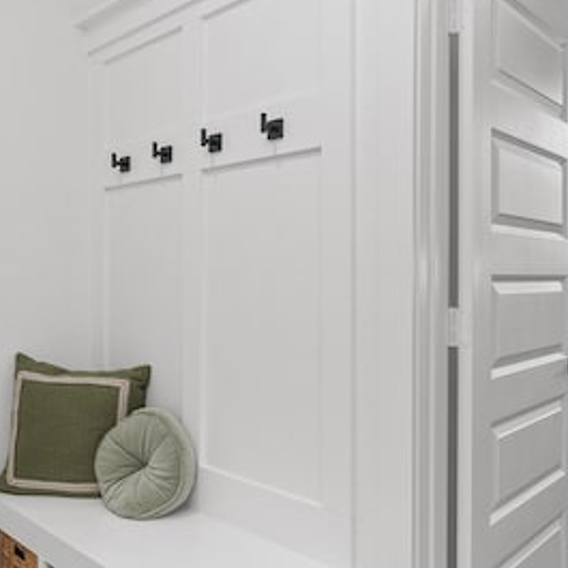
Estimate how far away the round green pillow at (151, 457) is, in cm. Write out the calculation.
Opposite edges: (146, 407), (146, 521)
True size ~ 34.0 cm
Size in the image = 521 - 407 = 114 px
Focal length ~ 670 px
Distance = focal length * true size / size in the image = 670 * 34.0 / 114 = 199.8 cm
